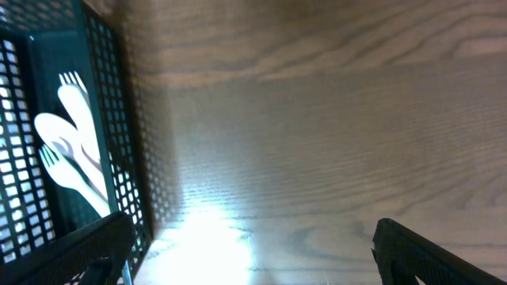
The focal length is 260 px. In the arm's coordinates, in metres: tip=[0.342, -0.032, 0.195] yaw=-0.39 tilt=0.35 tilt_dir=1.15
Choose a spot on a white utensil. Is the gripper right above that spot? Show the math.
White utensil: pixel (62, 171)
Going straight down, the gripper lands at: (250, 158)
Gap right in the picture ~ -0.200 m
Gap up in the picture ~ -0.012 m
Picture right, in the arm's axes = (cos(yaw), sin(yaw)) = (cos(-0.39), sin(-0.39)) = (0.925, -0.380)
Picture up, in the arm's axes = (-sin(yaw), cos(yaw)) = (0.380, 0.925)
Move = gap right * picture right + gap up * picture up = -0.200 * (0.925, -0.380) + (-0.012) * (0.380, 0.925) = (-0.190, 0.065) m
New position = tip + move = (0.342, -0.032) + (-0.190, 0.065) = (0.152, 0.033) m
Distance to move = sqrt((-0.190)**2 + 0.065**2) = 0.201 m
Lined up (within 0.02 m)? 0.201 >= 0.02, so no
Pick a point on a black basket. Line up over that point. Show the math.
Black basket: pixel (59, 39)
Going straight down, the gripper lands at: (250, 158)
Gap right in the picture ~ -0.212 m
Gap up in the picture ~ 0.131 m
Picture right, in the arm's axes = (cos(yaw), sin(yaw)) = (cos(-0.39), sin(-0.39)) = (0.925, -0.380)
Picture up, in the arm's axes = (-sin(yaw), cos(yaw)) = (0.380, 0.925)
Move = gap right * picture right + gap up * picture up = -0.212 * (0.925, -0.380) + 0.131 * (0.380, 0.925) = (-0.146, 0.202) m
New position = tip + move = (0.342, -0.032) + (-0.146, 0.202) = (0.196, 0.170) m
Distance to move = sqrt((-0.146)**2 + 0.202**2) = 0.249 m
Lined up before moving (within 0.02 m)? 0.249 >= 0.02, so no
